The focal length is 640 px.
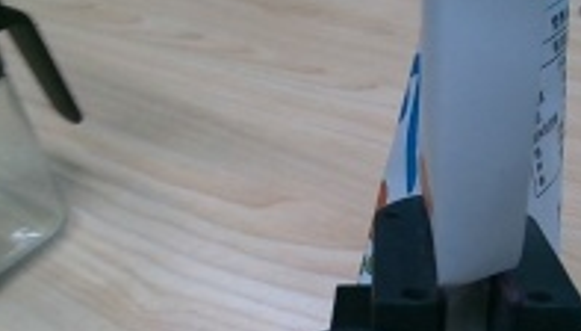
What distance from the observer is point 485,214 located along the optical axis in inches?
3.05

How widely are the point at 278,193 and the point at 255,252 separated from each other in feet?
0.116

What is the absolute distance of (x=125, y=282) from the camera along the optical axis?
24.1cm

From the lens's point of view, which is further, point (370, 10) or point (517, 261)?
point (370, 10)

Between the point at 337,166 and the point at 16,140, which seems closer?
the point at 16,140

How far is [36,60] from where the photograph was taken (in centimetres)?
27.2

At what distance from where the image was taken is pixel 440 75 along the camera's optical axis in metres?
0.071

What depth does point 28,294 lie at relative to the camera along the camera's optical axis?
24.2cm

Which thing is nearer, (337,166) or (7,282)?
(7,282)

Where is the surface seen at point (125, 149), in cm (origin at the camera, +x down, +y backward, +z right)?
(-0.6, -31.1, -7.3)

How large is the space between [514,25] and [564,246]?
0.608ft

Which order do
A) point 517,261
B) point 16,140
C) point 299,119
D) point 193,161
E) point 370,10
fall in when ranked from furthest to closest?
point 370,10, point 299,119, point 193,161, point 16,140, point 517,261

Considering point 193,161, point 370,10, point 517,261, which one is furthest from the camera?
point 370,10

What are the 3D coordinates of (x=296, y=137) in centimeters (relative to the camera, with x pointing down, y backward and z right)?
(-1.3, -30.5, 0.4)

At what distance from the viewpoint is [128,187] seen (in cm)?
28.6

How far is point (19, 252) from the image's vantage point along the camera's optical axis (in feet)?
0.823

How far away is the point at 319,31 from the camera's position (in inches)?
15.40

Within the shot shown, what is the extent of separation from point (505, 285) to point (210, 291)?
167 millimetres

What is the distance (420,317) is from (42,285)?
20.0 cm

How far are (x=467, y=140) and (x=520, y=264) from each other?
0.067 ft

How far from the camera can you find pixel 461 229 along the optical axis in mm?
78

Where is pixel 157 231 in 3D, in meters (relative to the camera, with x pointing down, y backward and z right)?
(0.027, -0.262, -0.051)

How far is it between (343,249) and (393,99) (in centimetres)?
11.0
